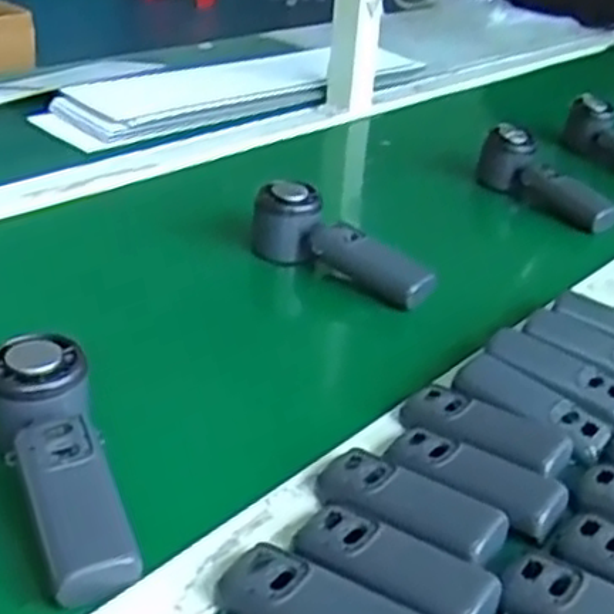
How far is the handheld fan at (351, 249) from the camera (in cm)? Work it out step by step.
Edges: (253, 211), (436, 279)
Actual span ~ 15.8 cm
Span in pixels = sqrt((436 - 253)**2 + (279 - 211)**2) = 195 px
Focal length ~ 920 px
Distance = focal length * actual span / span in pixels = 920 * 15.8 / 195 = 74.5 cm
